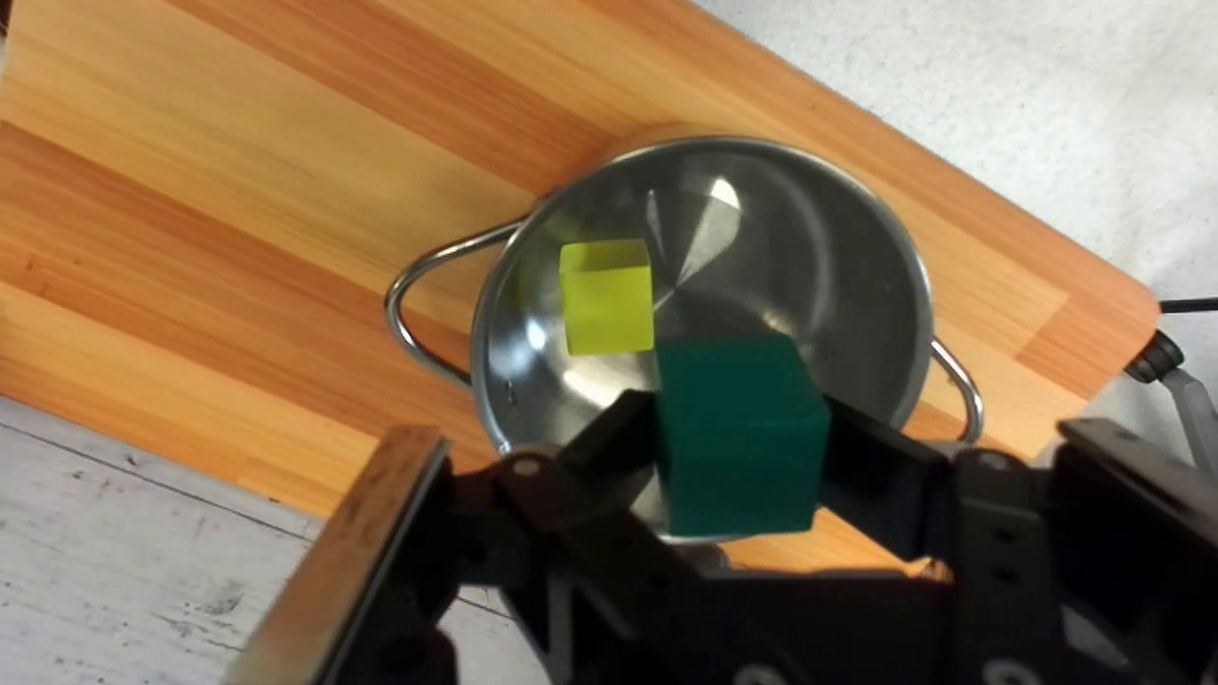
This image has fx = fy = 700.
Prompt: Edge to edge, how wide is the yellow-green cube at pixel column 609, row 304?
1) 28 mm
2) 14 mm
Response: 1) 28 mm

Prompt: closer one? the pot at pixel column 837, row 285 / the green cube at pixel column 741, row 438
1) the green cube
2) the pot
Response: 1) the green cube

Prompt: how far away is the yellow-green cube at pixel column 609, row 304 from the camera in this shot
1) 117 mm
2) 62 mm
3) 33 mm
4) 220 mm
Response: 4) 220 mm

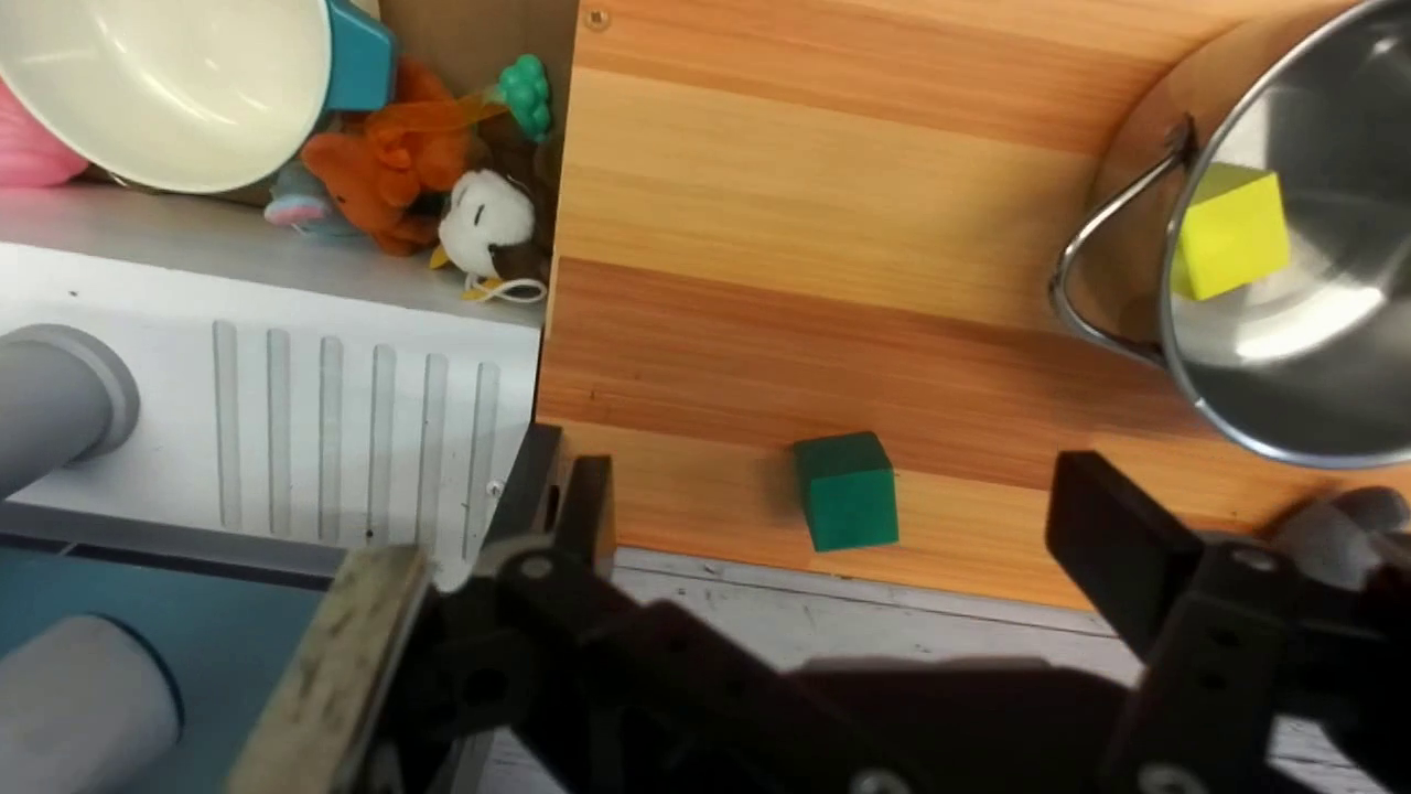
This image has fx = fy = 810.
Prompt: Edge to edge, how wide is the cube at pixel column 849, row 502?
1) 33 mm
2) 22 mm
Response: 1) 33 mm

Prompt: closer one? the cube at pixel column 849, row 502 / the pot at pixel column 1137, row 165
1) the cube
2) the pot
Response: 2) the pot

